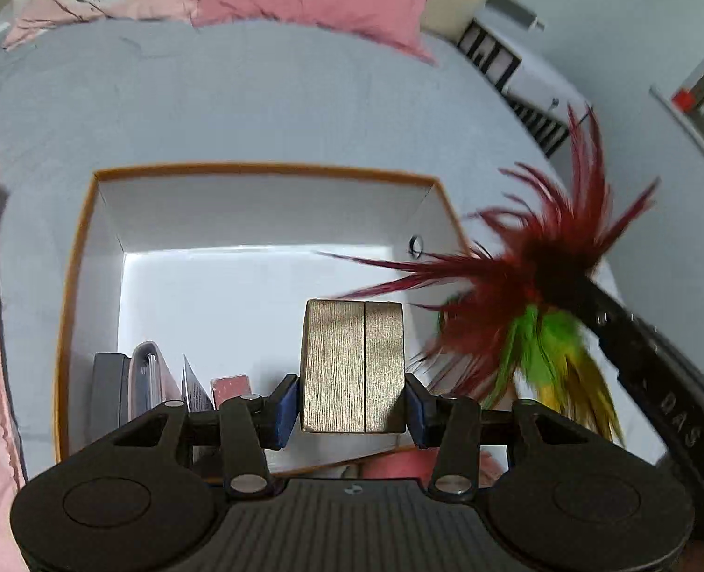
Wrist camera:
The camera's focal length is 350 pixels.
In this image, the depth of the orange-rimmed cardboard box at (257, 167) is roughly 0.23 m.
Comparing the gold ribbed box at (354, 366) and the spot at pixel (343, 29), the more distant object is the spot at pixel (343, 29).
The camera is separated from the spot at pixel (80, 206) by 0.29 m.
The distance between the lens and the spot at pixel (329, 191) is 0.27 m.
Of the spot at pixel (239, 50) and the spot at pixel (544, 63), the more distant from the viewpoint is the spot at pixel (544, 63).
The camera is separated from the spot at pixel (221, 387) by 0.19 m.
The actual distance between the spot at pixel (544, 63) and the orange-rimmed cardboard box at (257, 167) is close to 1.46 m.
